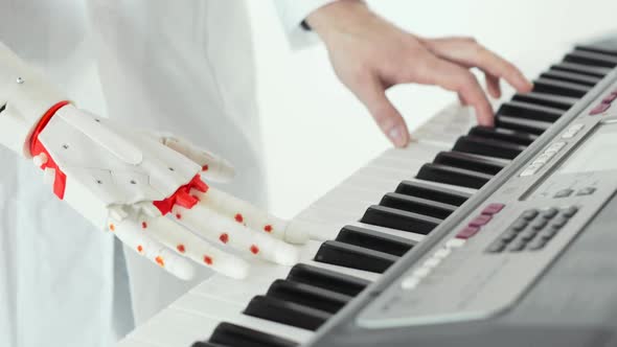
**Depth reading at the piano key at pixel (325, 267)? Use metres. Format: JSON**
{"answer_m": 1.40}

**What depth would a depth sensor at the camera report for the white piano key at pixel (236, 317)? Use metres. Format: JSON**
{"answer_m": 1.31}

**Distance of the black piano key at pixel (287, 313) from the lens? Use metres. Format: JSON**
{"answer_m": 1.30}

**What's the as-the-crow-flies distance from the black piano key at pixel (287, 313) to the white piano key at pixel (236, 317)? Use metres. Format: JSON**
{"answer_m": 0.05}

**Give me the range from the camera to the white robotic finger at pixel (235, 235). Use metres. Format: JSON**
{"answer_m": 1.41}

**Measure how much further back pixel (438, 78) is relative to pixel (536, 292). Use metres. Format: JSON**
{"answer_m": 0.59}

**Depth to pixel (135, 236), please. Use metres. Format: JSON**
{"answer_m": 1.34}

